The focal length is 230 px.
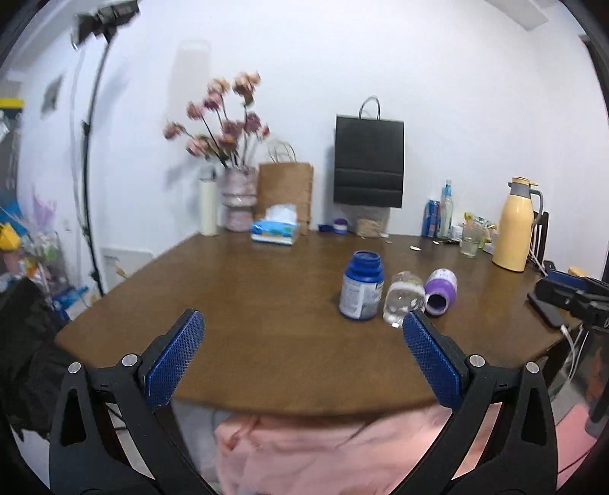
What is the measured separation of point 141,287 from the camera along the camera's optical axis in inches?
15.16

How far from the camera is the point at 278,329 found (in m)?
0.32

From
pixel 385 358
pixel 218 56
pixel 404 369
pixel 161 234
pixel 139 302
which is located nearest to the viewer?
pixel 404 369

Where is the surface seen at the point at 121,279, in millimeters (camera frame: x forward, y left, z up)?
(1040, 1034, -210)

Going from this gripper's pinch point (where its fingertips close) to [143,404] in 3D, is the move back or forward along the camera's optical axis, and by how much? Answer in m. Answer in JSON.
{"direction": "back", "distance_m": 0.088}

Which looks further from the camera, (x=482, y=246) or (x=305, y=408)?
(x=482, y=246)

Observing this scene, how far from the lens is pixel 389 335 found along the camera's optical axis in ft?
1.02

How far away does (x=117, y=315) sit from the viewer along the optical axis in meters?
0.28

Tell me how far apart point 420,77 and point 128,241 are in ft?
5.40

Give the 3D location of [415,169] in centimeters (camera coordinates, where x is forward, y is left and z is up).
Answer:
(89.8, -48.6, 31.7)

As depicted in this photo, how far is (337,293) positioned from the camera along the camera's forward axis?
43.6 centimetres

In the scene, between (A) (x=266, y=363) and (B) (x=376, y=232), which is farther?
(B) (x=376, y=232)

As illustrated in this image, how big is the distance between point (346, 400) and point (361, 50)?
45.77 inches

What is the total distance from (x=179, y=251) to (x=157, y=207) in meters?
0.52

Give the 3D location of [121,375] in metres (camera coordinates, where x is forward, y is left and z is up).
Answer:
(0.051, 0.060, -0.044)

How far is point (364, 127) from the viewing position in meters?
0.75

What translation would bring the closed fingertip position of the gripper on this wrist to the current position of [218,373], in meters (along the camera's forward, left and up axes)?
(0.095, 0.096, -0.114)

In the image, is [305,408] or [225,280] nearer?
[305,408]

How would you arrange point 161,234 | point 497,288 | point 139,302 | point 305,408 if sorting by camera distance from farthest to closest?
1. point 161,234
2. point 497,288
3. point 139,302
4. point 305,408

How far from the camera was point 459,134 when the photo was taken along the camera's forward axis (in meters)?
0.84

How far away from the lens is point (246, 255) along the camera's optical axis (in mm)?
619

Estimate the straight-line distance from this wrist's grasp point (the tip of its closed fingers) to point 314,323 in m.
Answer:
0.23

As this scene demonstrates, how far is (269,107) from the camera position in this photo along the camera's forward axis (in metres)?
0.83

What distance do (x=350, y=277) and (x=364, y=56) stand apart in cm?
97.6

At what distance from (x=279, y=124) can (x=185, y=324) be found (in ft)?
3.02

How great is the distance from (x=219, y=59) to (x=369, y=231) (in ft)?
3.27

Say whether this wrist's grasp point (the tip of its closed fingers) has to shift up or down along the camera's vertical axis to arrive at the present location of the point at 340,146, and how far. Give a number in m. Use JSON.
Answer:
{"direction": "up", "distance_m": 0.376}
